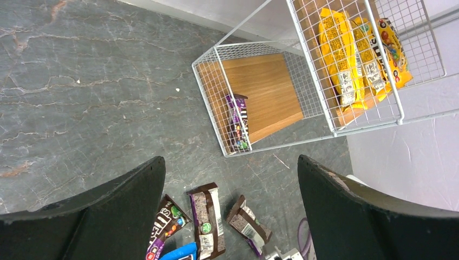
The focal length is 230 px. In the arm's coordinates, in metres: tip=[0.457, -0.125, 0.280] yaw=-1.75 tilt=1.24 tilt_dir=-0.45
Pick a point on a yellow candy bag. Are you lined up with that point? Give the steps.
Yellow candy bag: at (341, 58)
Where the gripper would land if lowered vertically: (125, 180)
Gap right in the image ≈ 0.165 m
Gap up in the image ≈ 0.135 m
Image right, in the arm's axes = (cos(yaw), sin(yaw)) = (cos(-1.75), sin(-1.75)) = (-0.178, -0.984)
Image up, in the arm's axes = (-sin(yaw), cos(yaw)) = (0.984, -0.178)
Move = gap right × image right + gap up × image up = 0.165 × (-0.178, -0.984) + 0.135 × (0.984, -0.178) = (0.103, -0.186) m
Goal = tip + move = (0.457, -0.125) + (0.103, -0.186) = (0.560, -0.311) m
Distance to move = √(0.103² + (-0.186)²) = 0.213 m
Lined up (within 0.02 m)? 0.213 ≥ 0.02, so no
